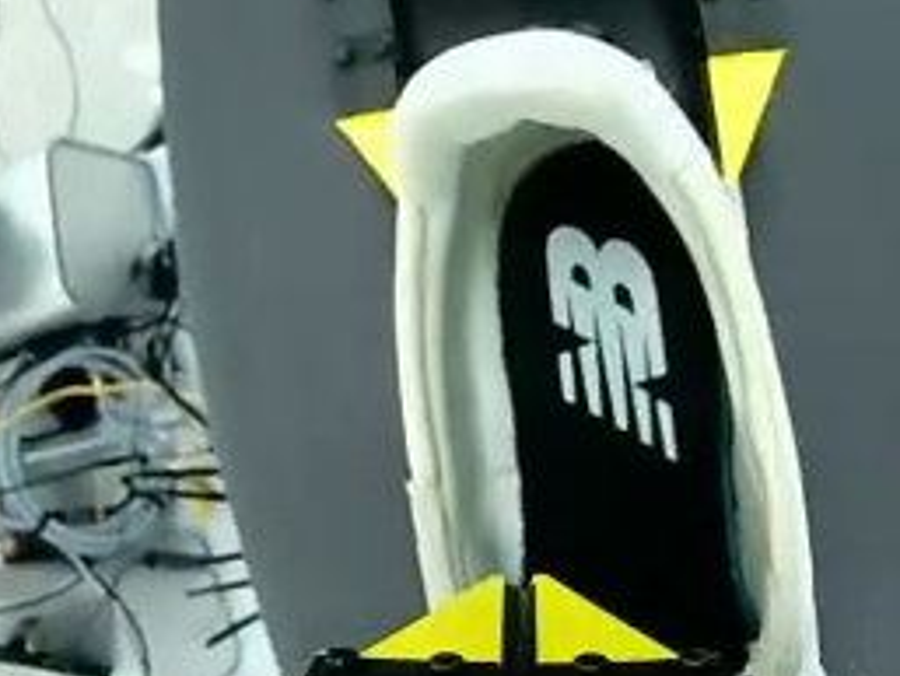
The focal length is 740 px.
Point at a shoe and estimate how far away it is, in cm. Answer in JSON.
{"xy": [600, 446], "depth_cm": 19.0}
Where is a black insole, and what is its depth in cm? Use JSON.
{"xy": [607, 323], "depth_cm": 18.5}
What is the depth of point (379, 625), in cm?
24.1
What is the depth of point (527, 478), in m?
0.20
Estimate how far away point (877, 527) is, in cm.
20.8
